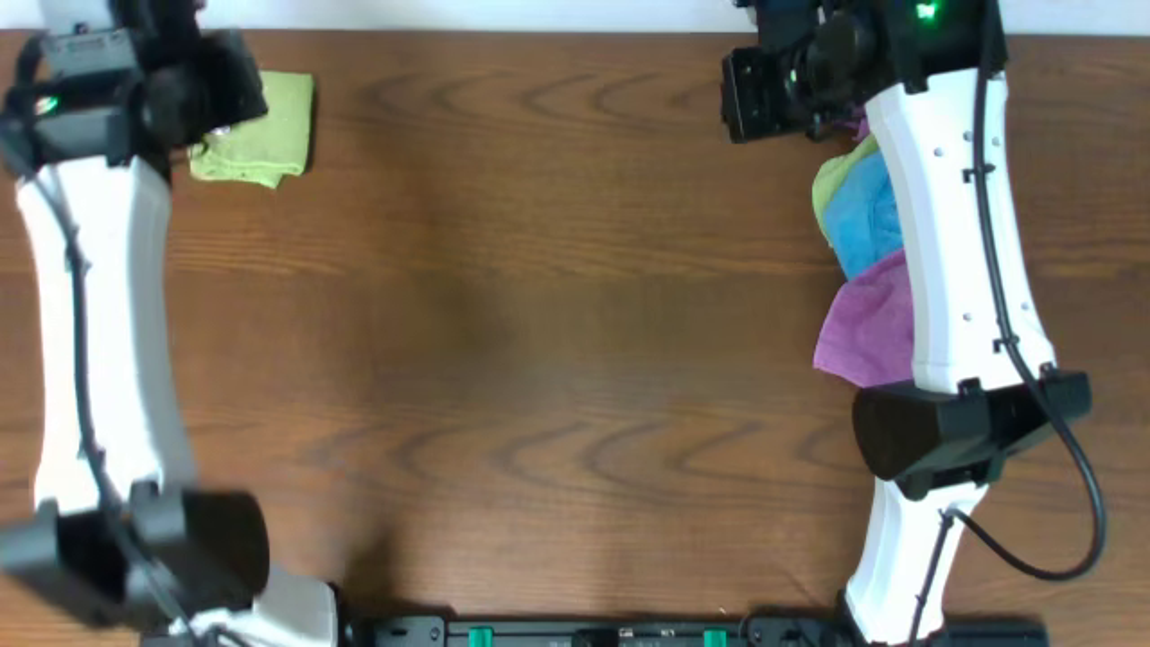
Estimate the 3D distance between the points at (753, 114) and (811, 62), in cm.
6.8
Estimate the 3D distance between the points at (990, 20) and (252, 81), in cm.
50.0
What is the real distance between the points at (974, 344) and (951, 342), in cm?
1.2
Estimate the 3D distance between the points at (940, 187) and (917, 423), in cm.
13.6
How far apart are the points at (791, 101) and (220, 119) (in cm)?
43.0
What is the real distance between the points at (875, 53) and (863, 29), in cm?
1.5
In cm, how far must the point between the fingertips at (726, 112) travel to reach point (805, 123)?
10.3
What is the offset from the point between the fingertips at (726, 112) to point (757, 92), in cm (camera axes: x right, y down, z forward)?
0.4, 1.1, -10.2
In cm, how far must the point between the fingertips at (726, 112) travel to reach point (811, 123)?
10.3
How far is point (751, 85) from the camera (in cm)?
61.7
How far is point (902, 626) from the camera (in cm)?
65.1
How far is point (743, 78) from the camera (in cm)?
61.4
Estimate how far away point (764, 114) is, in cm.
62.2
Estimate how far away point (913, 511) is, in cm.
55.5
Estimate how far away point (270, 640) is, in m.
0.599
